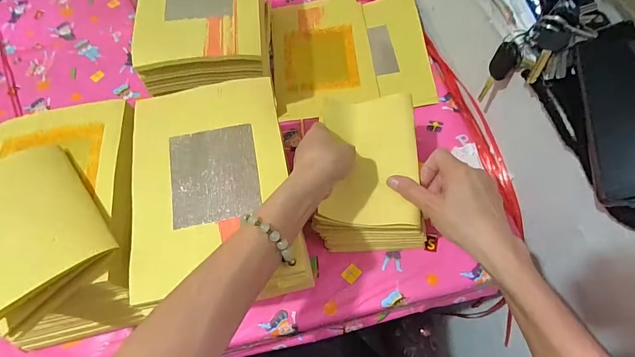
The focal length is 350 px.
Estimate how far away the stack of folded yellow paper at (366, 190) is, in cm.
43.1
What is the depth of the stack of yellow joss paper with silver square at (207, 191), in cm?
41.5
